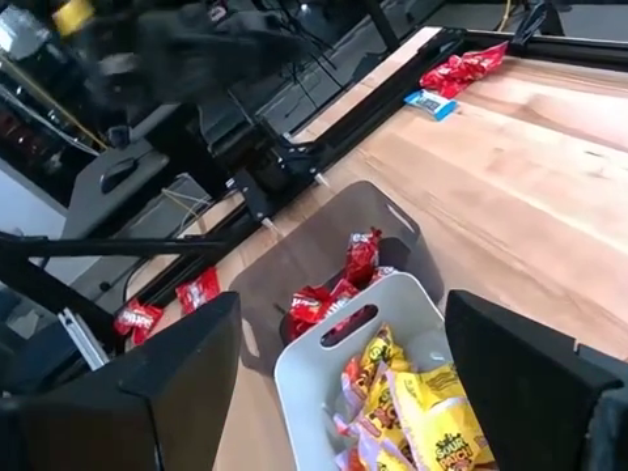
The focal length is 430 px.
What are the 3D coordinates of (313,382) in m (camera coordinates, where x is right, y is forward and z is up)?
(-0.001, 0.367, -0.127)

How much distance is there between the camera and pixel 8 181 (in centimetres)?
307.3

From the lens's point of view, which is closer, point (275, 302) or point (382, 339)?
point (382, 339)

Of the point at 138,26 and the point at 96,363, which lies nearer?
the point at 138,26

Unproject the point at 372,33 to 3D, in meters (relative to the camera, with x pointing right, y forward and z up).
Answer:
(0.460, 3.344, 1.601)

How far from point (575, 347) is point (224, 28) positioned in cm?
33.0

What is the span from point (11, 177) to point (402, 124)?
341.3 cm

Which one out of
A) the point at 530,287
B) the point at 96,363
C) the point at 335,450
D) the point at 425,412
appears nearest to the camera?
the point at 425,412

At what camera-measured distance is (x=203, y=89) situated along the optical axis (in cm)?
30.3

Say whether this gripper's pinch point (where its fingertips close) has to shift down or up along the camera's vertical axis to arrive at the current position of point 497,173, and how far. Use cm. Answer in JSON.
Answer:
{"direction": "up", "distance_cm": 8.6}

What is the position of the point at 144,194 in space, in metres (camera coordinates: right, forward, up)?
(-0.421, 1.045, 0.103)

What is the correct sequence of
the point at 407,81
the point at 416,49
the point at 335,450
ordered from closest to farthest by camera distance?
the point at 335,450, the point at 407,81, the point at 416,49

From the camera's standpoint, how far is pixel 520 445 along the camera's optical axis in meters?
0.076

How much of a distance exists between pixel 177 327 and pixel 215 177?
3.445ft

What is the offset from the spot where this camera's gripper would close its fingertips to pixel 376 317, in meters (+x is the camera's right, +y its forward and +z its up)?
(0.044, 0.252, -0.051)

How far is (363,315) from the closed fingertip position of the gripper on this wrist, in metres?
0.258

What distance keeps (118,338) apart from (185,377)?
27.12 inches

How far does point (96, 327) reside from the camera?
655mm

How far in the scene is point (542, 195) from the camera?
0.412m

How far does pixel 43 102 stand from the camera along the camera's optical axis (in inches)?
120.83

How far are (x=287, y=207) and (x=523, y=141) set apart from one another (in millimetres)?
345

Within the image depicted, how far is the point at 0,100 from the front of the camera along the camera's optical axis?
116.74 inches

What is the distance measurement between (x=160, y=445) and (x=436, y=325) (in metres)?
0.321

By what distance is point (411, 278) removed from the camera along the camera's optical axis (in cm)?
33.1

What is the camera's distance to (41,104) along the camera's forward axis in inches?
120.67

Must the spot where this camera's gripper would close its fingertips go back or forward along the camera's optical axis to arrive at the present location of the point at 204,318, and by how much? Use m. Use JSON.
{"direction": "back", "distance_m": 0.023}

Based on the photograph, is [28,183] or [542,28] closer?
[542,28]
